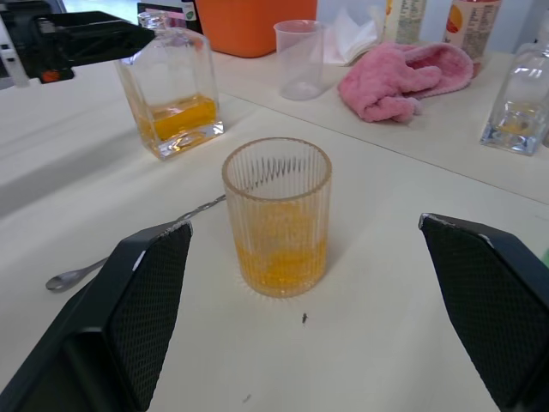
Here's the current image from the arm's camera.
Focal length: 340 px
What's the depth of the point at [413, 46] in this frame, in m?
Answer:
0.51
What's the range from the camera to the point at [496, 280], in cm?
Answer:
7
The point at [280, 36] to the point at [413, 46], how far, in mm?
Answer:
213
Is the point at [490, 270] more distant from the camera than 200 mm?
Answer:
no
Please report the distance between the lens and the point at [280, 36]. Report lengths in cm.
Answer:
45
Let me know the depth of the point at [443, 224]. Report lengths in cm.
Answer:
9
